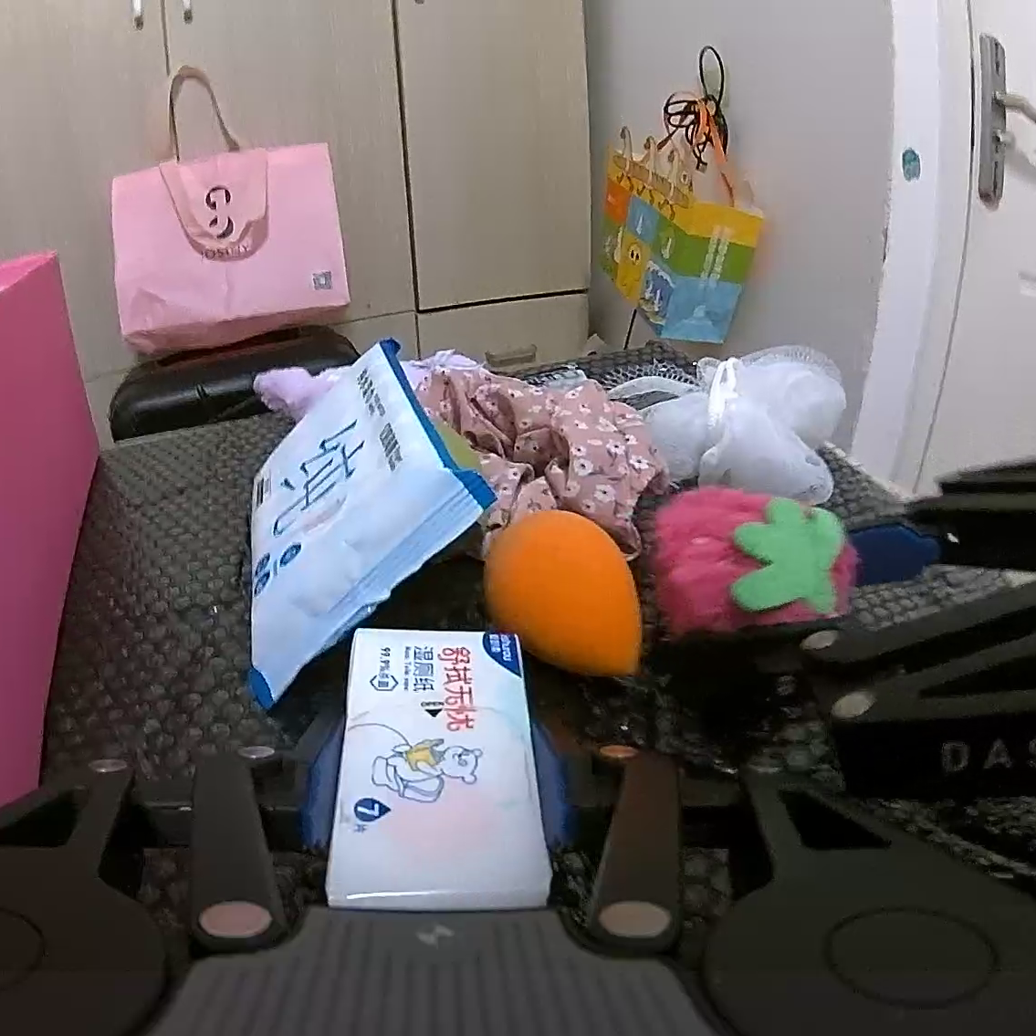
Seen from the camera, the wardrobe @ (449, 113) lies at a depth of 923 millimetres.
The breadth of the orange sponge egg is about 41 millimetres.
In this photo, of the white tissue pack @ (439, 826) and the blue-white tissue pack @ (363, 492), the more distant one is the blue-white tissue pack.
